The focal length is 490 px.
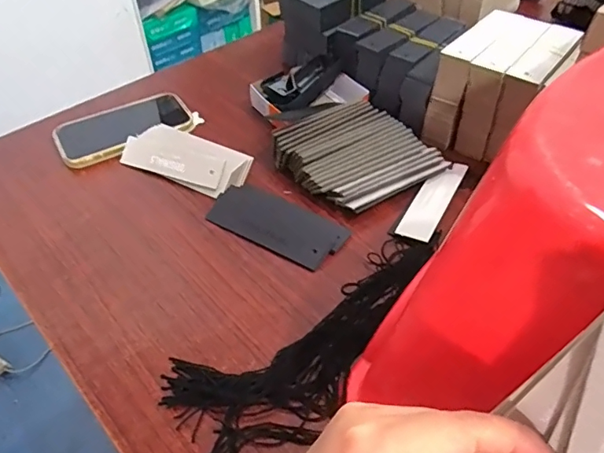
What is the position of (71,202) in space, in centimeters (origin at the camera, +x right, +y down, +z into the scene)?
(-24.5, -2.5, 51.2)

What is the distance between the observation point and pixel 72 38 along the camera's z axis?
4.177 ft

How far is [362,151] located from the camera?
0.523 m

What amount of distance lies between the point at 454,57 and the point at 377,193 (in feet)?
0.502

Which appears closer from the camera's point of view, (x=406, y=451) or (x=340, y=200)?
(x=406, y=451)

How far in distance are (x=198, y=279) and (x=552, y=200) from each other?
12.24 inches

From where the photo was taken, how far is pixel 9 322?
4.205 feet

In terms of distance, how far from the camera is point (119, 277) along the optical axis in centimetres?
44.2

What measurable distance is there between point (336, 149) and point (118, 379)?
30.4 centimetres

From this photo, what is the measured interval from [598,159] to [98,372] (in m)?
0.355

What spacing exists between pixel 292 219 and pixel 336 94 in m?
0.230

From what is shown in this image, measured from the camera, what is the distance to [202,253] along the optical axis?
0.451 meters

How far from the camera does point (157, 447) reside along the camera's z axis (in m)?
0.332

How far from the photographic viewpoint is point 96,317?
1.344 feet

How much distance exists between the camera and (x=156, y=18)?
4.893 ft

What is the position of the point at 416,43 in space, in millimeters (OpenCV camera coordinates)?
(130, -209, 578)

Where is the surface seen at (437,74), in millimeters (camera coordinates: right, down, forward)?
(139, -156, 517)

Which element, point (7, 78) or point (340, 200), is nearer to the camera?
point (340, 200)

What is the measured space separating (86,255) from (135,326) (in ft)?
0.354

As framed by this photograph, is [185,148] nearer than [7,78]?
Yes

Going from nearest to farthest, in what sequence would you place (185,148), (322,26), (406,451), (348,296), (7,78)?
(406,451)
(348,296)
(185,148)
(322,26)
(7,78)

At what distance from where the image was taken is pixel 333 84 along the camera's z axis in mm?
632

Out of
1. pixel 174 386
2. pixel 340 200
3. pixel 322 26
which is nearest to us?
pixel 174 386
